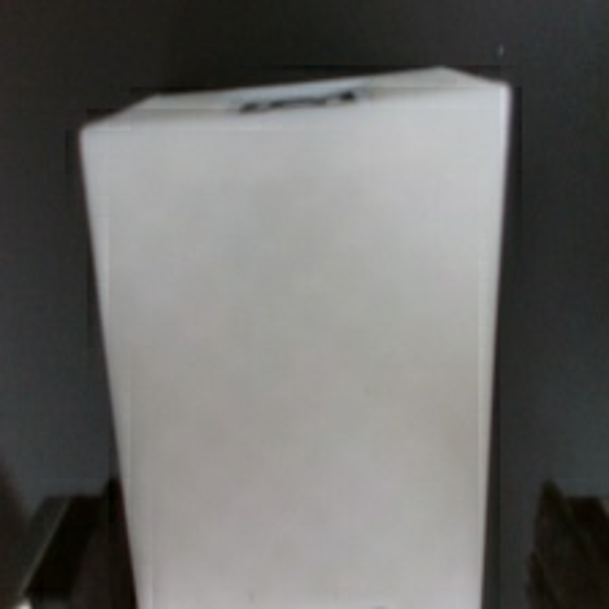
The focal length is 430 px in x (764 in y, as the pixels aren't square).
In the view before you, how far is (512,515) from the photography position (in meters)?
0.105

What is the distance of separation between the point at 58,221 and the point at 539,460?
113 millimetres

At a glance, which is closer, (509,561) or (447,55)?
(447,55)

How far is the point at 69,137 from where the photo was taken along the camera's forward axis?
0.290ft

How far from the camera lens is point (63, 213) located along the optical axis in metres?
0.091

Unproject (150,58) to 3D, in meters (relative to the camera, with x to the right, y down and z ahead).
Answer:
(-0.031, -0.027, 0.086)

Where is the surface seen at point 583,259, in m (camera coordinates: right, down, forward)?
(0.060, -0.005, 0.094)

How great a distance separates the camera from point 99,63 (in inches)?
3.38

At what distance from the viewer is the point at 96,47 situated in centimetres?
8.5

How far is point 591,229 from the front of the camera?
3.66 inches

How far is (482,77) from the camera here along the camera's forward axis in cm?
8.6

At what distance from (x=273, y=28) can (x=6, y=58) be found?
0.053 metres

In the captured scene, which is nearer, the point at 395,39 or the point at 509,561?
the point at 395,39

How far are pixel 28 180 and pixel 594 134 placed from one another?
0.118 m

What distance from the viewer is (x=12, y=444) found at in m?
0.102

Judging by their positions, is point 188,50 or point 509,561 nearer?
point 188,50

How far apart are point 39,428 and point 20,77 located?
4.5 cm
